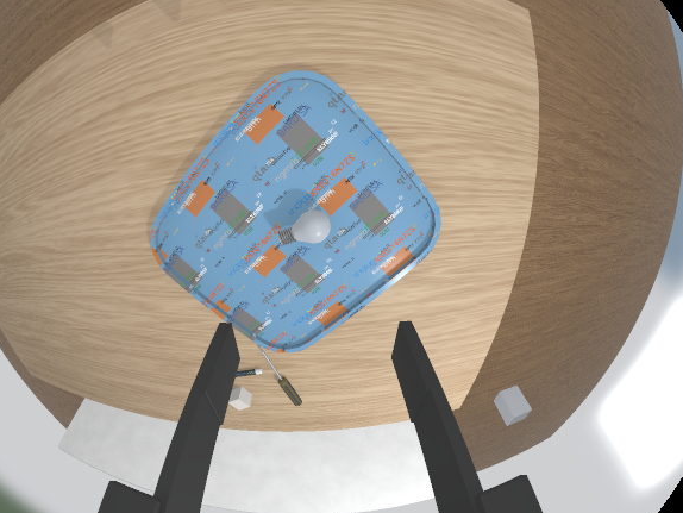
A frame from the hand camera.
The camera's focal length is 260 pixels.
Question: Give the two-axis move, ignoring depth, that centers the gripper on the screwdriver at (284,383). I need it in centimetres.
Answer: 5.1 to the left; 27.2 down

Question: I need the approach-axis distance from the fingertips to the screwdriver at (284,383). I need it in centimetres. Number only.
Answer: 19.2

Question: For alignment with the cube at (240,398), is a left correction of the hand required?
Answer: yes

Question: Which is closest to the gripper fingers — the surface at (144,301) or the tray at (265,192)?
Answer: tray at (265,192)

